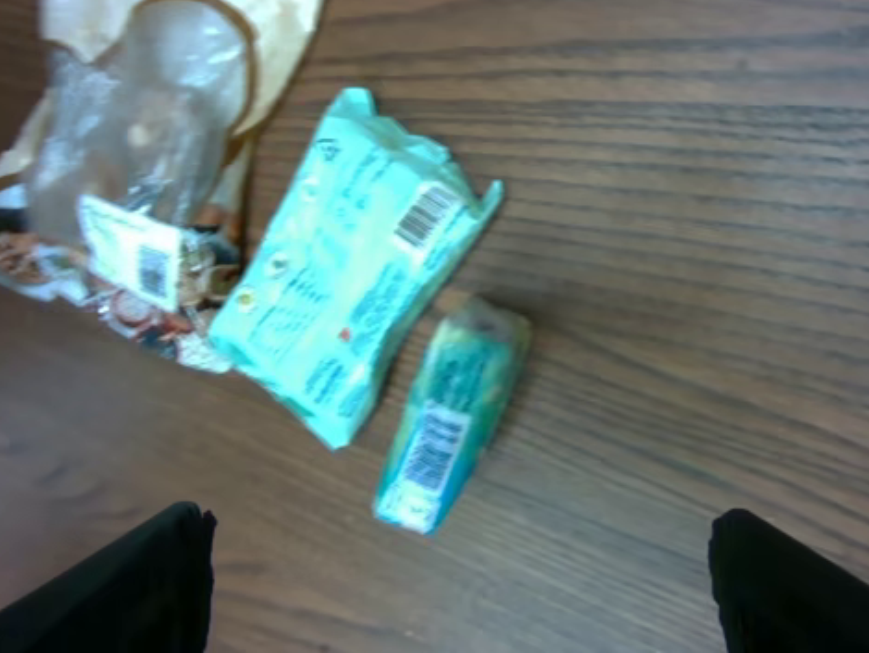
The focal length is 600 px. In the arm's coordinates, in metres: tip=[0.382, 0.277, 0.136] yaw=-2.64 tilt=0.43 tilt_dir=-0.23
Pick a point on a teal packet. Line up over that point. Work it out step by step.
Teal packet: pixel (378, 224)
Spot straight below the gripper: (600, 359)
Offset right in the picture ≈ -0.080 m
Offset up in the picture ≈ 0.050 m
Picture right, in the arm's axes = (cos(yaw), sin(yaw)) = (cos(-2.64), sin(-2.64)) = (-0.877, -0.481)
Picture up, in the arm's axes = (-sin(yaw), cos(yaw)) = (0.481, -0.877)
Move = offset right × picture right + offset up × picture up = -0.080 × (-0.877, -0.481) + 0.050 × (0.481, -0.877) = (0.094, -0.005) m
Goal = tip + move = (0.382, 0.277) + (0.094, -0.005) = (0.476, 0.272) m
Distance to move = √(0.094² + (-0.005)²) = 0.094 m
Lined up before the move (within 0.02 m)? 0.094 ≥ 0.02, so no
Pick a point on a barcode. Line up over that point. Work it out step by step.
Barcode: pixel (439, 200)
Spot straight below the gripper: (600, 359)
Offset right in the picture ≈ -0.057 m
Offset up in the picture ≈ 0.058 m
Picture right, in the arm's axes = (cos(yaw), sin(yaw)) = (cos(-2.64), sin(-2.64)) = (-0.877, -0.481)
Picture up, in the arm's axes = (-sin(yaw), cos(yaw)) = (0.481, -0.877)
Move = offset right × picture right + offset up × picture up = -0.057 × (-0.877, -0.481) + 0.058 × (0.481, -0.877) = (0.078, -0.023) m
Goal = tip + move = (0.382, 0.277) + (0.078, -0.023) = (0.460, 0.254) m
Distance to move = √(0.078² + (-0.023)²) = 0.081 m
Lined up before the move (within 0.02 m)? 0.081 ≥ 0.02, so no
